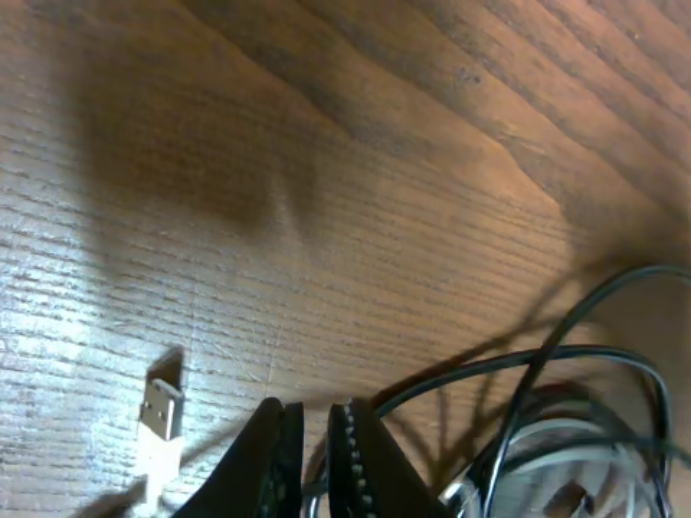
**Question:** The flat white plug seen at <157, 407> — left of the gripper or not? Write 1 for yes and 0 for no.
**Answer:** 1

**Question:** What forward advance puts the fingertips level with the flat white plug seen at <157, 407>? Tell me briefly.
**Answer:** Around 3.0 centimetres to go.

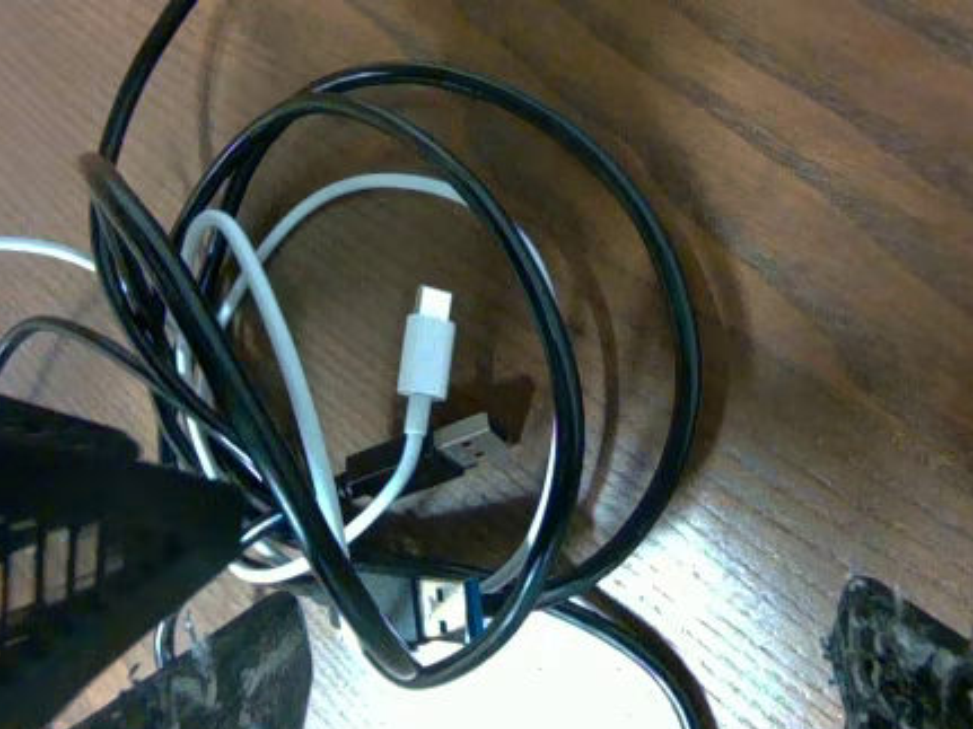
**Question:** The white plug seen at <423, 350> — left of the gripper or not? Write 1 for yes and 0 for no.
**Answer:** 1

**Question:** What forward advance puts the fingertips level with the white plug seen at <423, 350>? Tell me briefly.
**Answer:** Around 6.8 centimetres to go.

